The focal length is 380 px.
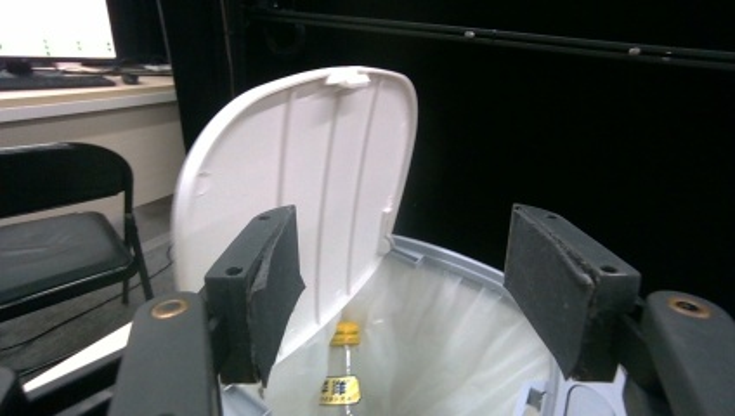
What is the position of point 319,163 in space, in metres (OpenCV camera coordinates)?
(-0.023, -0.021, 0.177)

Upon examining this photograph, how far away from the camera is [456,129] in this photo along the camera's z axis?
1218mm

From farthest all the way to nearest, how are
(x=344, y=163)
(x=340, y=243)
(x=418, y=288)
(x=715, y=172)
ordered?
(x=715, y=172) > (x=418, y=288) > (x=340, y=243) > (x=344, y=163)

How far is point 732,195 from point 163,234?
2.133 meters

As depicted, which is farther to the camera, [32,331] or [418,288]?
[32,331]

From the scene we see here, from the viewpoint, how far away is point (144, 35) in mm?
1763

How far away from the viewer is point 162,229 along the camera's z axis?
6.061 feet

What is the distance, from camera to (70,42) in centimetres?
145.9

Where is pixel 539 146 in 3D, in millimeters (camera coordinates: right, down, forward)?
(509, -183, 1109)

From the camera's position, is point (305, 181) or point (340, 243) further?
point (340, 243)

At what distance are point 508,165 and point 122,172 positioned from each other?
1.073 meters

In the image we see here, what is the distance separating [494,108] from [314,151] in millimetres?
1086

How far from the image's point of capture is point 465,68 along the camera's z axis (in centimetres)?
114.1

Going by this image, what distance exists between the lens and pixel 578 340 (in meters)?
0.074

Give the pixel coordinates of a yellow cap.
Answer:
[345, 335]

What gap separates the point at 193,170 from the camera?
11.2 cm

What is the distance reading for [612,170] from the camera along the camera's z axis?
3.378 feet

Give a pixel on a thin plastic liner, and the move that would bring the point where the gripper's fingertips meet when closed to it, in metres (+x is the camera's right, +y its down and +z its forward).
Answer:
(451, 330), offset (0.052, 0.082, 0.162)

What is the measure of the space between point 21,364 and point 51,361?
0.072 meters
